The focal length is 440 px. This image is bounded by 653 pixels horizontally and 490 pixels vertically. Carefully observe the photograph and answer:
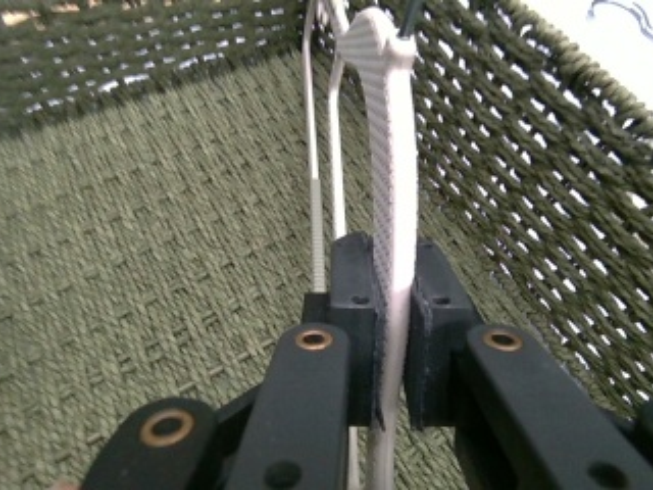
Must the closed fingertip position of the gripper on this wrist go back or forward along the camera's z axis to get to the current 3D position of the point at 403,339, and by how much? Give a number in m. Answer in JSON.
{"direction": "back", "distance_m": 0.029}

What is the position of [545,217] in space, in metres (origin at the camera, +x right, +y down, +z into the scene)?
(0.096, -0.012, 0.192)

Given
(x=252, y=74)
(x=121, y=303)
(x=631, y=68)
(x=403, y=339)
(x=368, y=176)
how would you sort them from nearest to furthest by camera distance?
1. (x=403, y=339)
2. (x=121, y=303)
3. (x=368, y=176)
4. (x=252, y=74)
5. (x=631, y=68)

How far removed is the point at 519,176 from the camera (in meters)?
0.20

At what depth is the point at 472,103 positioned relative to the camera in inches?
8.00

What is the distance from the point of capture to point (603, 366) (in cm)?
19.8

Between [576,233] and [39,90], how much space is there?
0.932 feet

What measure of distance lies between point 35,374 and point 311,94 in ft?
0.70

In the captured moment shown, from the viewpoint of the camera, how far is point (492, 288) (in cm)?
23.1

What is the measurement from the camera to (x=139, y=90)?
0.901 feet

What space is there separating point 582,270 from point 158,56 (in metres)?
0.26

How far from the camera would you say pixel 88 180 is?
24.1 centimetres

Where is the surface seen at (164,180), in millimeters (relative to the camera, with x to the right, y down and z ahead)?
(-89, -35, 245)

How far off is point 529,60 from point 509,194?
61 millimetres

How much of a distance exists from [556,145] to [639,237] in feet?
0.15

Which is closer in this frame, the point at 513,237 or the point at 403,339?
the point at 403,339

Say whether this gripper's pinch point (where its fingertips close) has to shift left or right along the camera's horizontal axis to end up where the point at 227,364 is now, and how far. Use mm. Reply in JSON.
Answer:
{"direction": "left", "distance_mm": 56}

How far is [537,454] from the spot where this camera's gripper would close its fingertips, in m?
0.07

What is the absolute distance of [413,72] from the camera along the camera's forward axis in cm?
23.2

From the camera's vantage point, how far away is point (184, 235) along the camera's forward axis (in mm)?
230

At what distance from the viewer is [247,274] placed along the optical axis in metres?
0.22

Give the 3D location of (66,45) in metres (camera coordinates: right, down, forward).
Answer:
(-0.138, -0.106, 0.236)

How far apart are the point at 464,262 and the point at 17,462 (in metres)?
0.22

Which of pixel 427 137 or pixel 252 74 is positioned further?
pixel 252 74

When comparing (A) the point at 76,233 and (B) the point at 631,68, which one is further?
(B) the point at 631,68

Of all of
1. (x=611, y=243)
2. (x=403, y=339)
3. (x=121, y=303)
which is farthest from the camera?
(x=121, y=303)

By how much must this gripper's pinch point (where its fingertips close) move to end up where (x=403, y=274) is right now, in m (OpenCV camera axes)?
(0.002, -0.002, -0.032)
